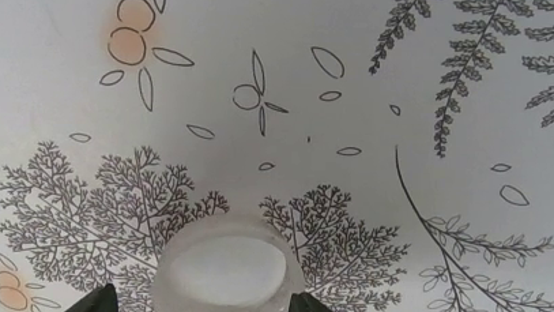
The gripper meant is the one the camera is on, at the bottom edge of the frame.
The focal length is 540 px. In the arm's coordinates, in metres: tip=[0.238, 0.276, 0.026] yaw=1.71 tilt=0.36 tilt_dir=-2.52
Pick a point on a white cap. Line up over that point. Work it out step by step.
White cap: at (226, 274)
Going straight down, the gripper lands at: (209, 273)
Offset right in the picture ~ 0.005 m
Offset up in the picture ~ 0.000 m
Picture right, in the arm's axes = (cos(yaw), sin(yaw)) = (cos(1.71), sin(1.71)) = (-0.139, 0.990)
Picture up, in the arm's axes = (-sin(yaw), cos(yaw)) = (-0.990, -0.139)
Move = offset right * picture right + offset up * picture up = 0.005 * (-0.139, 0.990) + 0.000 * (-0.990, -0.139) = (-0.001, 0.005) m
Goal = tip + move = (0.238, 0.276) + (-0.001, 0.005) = (0.237, 0.281) m
Distance to move = sqrt((-0.001)**2 + 0.005**2) = 0.005 m
Already lined up (within 0.02 m)? 0.005 < 0.02, so yes
